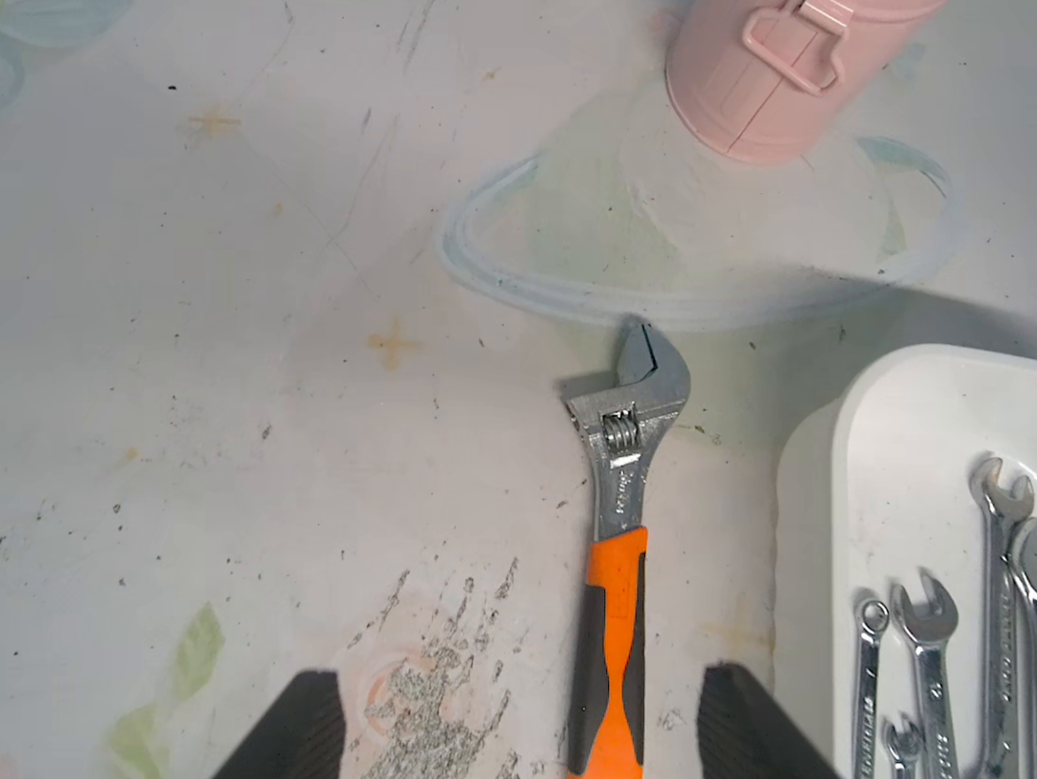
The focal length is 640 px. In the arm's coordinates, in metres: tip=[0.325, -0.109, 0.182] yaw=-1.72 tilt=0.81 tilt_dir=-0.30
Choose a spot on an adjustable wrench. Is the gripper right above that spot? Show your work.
Adjustable wrench: pixel (625, 417)
Where the gripper would land: (457, 588)
Error right in the picture ≈ 0.069 m
Error up in the picture ≈ 0.063 m
Picture right, in the arm's axes = (cos(yaw), sin(yaw)) = (cos(-1.72), sin(-1.72)) = (-0.149, -0.989)
Picture up, in the arm's axes = (-sin(yaw), cos(yaw)) = (0.989, -0.149)
Move = error right × picture right + error up × picture up = 0.069 × (-0.149, -0.989) + 0.063 × (0.989, -0.149) = (0.052, -0.078) m
New position = tip + move = (0.325, -0.109) + (0.052, -0.078) = (0.377, -0.187) m
Length of the move = √(0.052² + (-0.078)²) = 0.094 m
Lined up (within 0.02 m)? 0.094 ≥ 0.02, so no
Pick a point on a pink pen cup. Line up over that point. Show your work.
Pink pen cup: pixel (796, 24)
Where the gripper would land: (457, 588)
Error right in the picture ≈ 0.124 m
Error up in the picture ≈ 0.198 m
Picture right, in the arm's axes = (cos(yaw), sin(yaw)) = (cos(-1.72), sin(-1.72)) = (-0.149, -0.989)
Picture up, in the arm's axes = (-sin(yaw), cos(yaw)) = (0.989, -0.149)
Move = error right × picture right + error up × picture up = 0.124 × (-0.149, -0.989) + 0.198 × (0.989, -0.149) = (0.177, -0.152) m
New position = tip + move = (0.325, -0.109) + (0.177, -0.152) = (0.502, -0.261) m
Length of the move = √(0.177² + (-0.152)²) = 0.233 m
Lined up before the move (within 0.02 m)? 0.233 ≥ 0.02, so no
